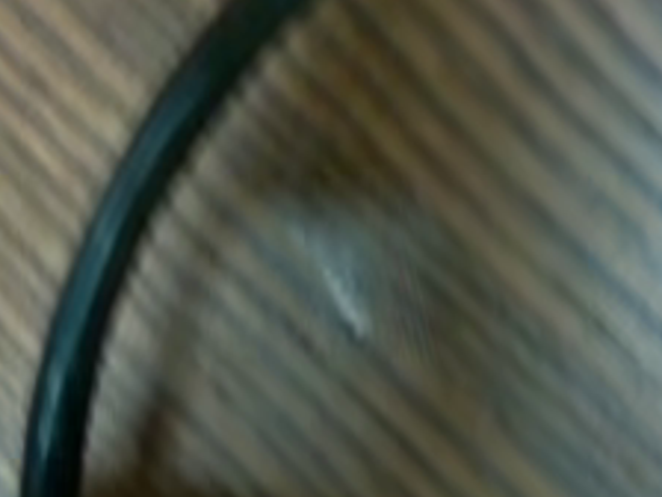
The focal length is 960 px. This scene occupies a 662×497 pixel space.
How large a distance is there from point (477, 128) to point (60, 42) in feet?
0.139

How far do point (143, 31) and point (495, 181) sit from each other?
0.037 metres

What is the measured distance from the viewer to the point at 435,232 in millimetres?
94

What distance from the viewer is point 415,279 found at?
3.71 inches

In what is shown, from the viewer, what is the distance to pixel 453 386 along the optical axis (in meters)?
0.094

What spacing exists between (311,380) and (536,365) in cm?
2.1

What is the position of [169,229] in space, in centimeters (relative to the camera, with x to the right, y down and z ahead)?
(-1.7, -0.2, 9.7)

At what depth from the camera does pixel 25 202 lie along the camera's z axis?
99 millimetres

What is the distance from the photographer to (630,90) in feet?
0.298

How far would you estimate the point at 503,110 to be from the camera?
92 mm

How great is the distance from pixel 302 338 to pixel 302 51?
1.10 inches

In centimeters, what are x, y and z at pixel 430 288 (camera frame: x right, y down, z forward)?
(0.9, 0.4, 9.4)

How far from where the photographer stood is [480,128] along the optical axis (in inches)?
3.64

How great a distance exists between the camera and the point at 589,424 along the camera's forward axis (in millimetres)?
93

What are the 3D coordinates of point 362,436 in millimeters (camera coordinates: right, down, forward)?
(3, 19, 96)

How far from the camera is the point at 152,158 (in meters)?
0.096

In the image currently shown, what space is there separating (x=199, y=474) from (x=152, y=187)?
0.099ft
